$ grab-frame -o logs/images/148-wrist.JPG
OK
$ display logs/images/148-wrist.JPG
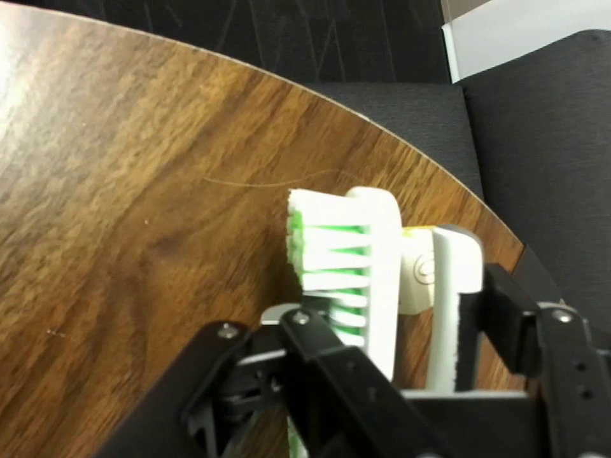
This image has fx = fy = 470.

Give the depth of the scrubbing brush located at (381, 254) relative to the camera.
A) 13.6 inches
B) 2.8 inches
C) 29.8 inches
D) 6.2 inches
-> D
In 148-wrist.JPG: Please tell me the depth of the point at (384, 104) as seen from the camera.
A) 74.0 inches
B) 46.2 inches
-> B
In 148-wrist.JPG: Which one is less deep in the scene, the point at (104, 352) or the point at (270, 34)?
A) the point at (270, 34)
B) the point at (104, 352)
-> B
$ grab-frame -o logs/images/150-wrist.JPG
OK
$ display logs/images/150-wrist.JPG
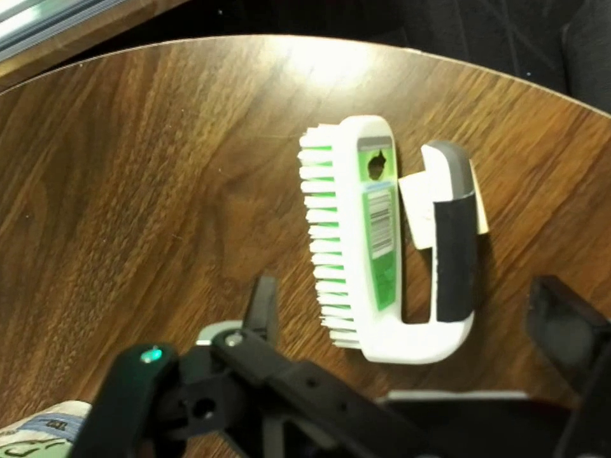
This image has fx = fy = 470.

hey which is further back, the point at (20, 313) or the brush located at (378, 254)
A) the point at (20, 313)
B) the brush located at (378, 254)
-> A
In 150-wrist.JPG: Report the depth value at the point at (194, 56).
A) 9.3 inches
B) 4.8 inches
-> A
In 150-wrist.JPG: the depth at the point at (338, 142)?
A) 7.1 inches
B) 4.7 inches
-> A
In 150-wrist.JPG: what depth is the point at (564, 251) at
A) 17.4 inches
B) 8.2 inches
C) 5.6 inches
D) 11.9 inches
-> B
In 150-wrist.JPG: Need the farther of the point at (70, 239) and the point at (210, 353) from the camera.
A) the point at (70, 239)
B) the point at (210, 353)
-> A
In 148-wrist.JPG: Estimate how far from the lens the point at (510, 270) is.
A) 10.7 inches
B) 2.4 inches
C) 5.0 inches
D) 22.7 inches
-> A
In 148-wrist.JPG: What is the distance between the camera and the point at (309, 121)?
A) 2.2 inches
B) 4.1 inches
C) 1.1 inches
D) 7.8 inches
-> D
